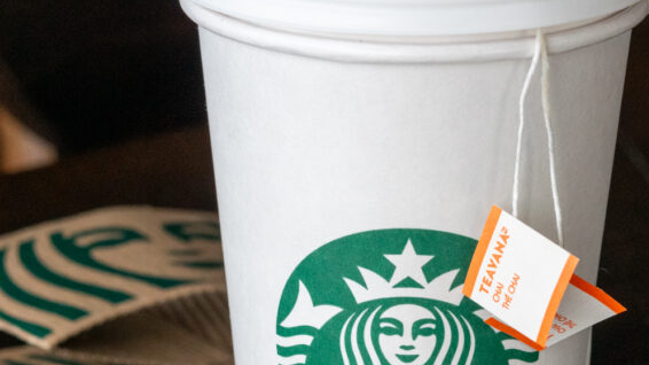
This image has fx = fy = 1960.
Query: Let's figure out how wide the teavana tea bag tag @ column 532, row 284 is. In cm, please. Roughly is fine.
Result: approximately 3 cm
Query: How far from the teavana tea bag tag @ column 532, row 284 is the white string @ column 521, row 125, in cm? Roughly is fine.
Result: approximately 3 cm
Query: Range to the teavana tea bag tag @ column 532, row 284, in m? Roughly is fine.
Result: approximately 0.39 m
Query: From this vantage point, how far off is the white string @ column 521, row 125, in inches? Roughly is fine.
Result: approximately 15 in
